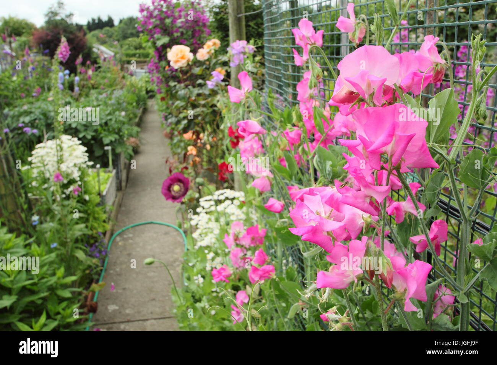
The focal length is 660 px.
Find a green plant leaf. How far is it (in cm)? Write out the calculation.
Position in the image: (472, 170)
Edge pixels: (472, 149), (473, 187)
Size in pixels = √((473 - 472)² + (187 - 149)²) = 38 px
Actual size ≈ 2.5 cm
Depth = focal length · actual size / size in pixels = 660 · 2.5 / 38 = 43.4 cm
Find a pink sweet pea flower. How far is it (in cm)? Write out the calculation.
Position in the image: (391, 137)
Edge pixels: (352, 117), (437, 165)
Size in pixels = √((437 - 352)² + (165 - 117)²) = 98 px
Actual size ≈ 5.5 cm
Depth = focal length · actual size / size in pixels = 660 · 5.5 / 98 = 37.0 cm
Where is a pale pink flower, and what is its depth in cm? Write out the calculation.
Position in the image: (412, 282)
Edge pixels: (406, 311), (417, 259)
Size in pixels = √((417 - 406)² + (311 - 259)²) = 53 px
Actual size ≈ 3.3 cm
Depth = focal length · actual size / size in pixels = 660 · 3.3 / 53 = 41.1 cm
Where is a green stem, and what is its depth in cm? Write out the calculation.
Position in the image: (426, 231)
Edge pixels: (397, 168), (457, 289)
Size in pixels = √((457 - 397)² + (289 - 168)²) = 135 px
Actual size ≈ 8.7 cm
Depth = focal length · actual size / size in pixels = 660 · 8.7 / 135 = 42.5 cm
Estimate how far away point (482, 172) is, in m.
0.432
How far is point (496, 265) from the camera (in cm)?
41.8
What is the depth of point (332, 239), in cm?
41.8
